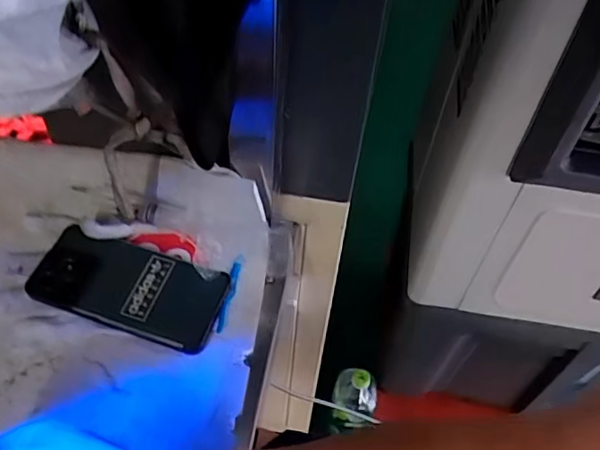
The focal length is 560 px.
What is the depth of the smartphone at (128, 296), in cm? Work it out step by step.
Opposite edges: (42, 258), (218, 317)
Actual size parallel to the image plane ~ 16.1 cm
Apparent size = sqrt((218 - 42)**2 + (317 - 258)**2) = 186 px
Depth = focal length * actual size / apparent size = 560 * 16.1 / 186 = 48.5 cm
